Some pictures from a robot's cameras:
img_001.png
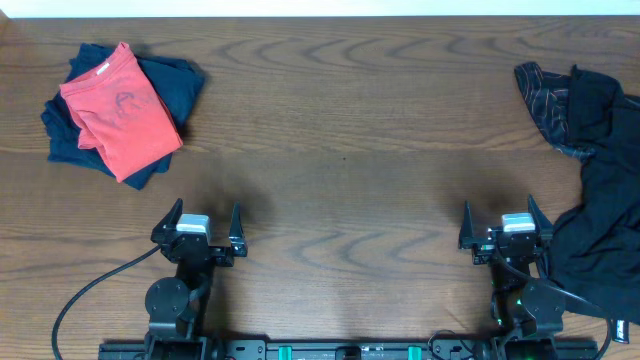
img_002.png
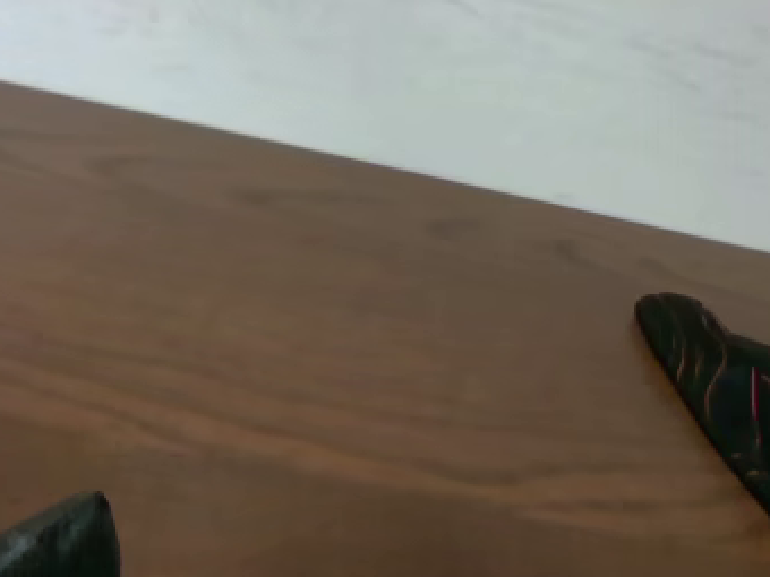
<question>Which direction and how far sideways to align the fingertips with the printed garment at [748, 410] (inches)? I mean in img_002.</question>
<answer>right by 6.0 inches</answer>
